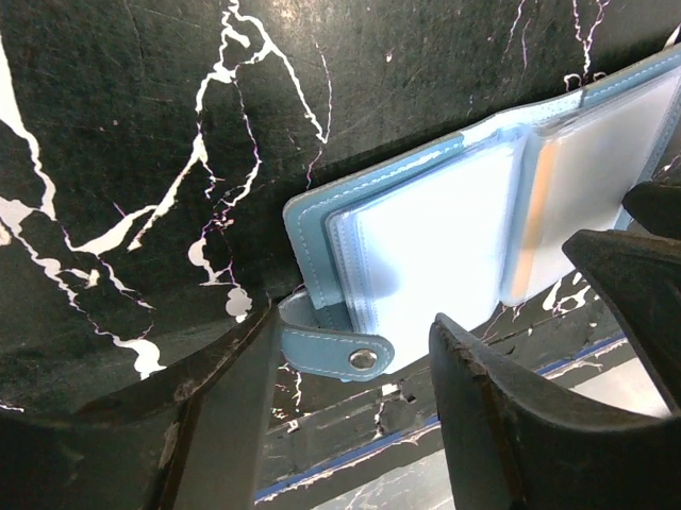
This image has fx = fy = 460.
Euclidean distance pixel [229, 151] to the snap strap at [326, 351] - 7.5 centimeters
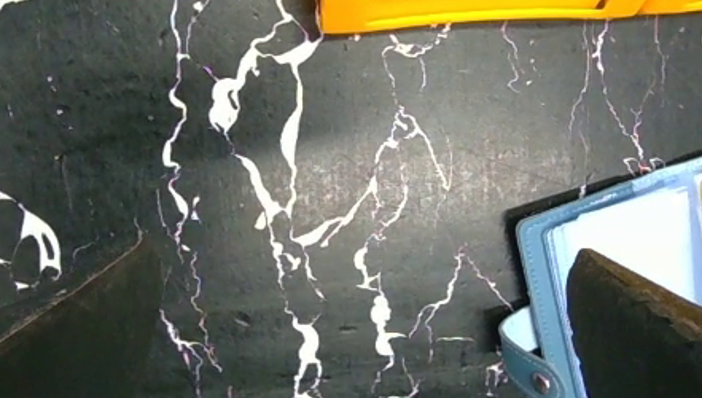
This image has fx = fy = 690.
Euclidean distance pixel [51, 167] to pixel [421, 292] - 15.9 centimeters
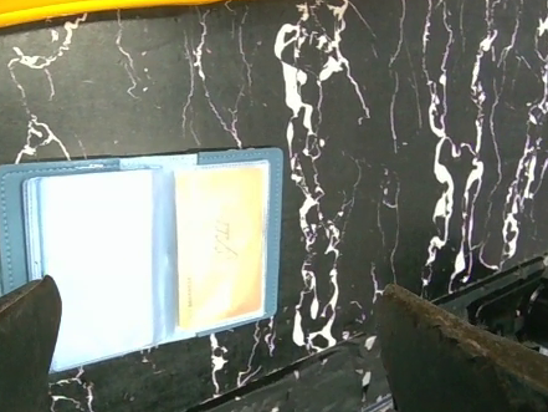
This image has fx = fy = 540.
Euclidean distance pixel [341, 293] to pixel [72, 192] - 20.7 centimeters
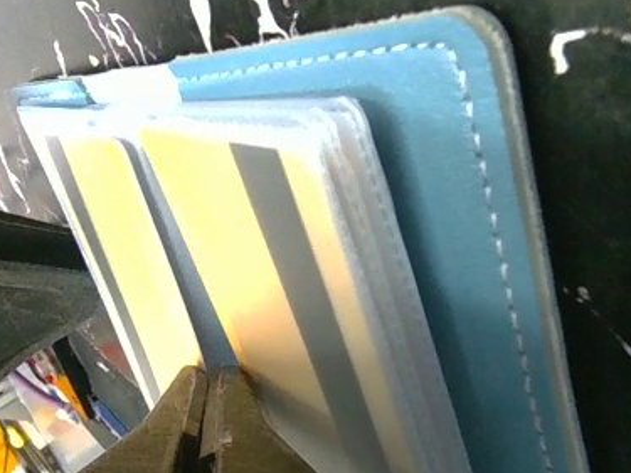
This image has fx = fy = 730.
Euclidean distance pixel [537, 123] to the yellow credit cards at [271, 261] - 4.2 centimeters
